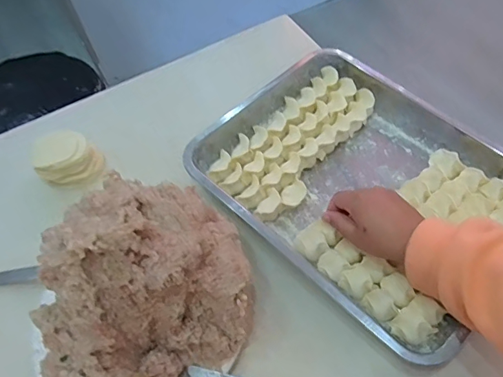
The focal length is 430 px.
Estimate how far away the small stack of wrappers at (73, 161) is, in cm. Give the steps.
Edge pixels: (31, 157), (104, 157)
Physical size: about 9.6 cm
Size in pixels = 104 - 31 = 73 px
Distance = focal length * physical size / size in pixels = 430 * 9.6 / 73 = 56.5 cm
